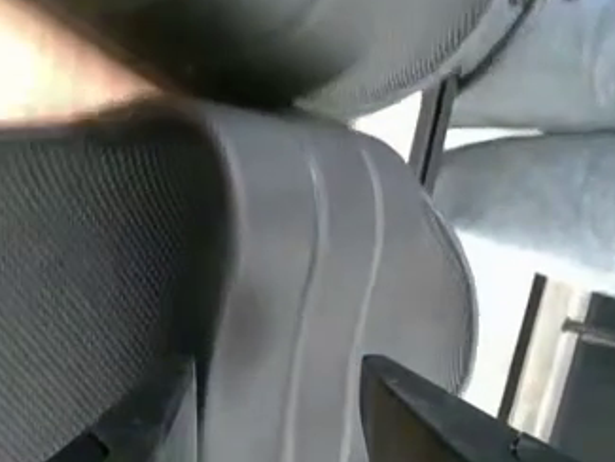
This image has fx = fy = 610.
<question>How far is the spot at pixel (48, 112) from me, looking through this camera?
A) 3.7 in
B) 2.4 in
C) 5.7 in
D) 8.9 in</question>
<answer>C) 5.7 in</answer>
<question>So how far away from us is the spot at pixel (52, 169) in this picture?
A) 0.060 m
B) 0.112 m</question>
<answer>B) 0.112 m</answer>
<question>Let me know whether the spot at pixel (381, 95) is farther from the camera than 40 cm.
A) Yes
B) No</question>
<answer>B) No</answer>
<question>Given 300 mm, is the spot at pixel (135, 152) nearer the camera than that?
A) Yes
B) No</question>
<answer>A) Yes</answer>
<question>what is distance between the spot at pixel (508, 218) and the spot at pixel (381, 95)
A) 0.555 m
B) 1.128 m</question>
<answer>A) 0.555 m</answer>
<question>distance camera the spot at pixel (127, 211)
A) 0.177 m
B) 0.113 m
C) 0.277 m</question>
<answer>B) 0.113 m</answer>
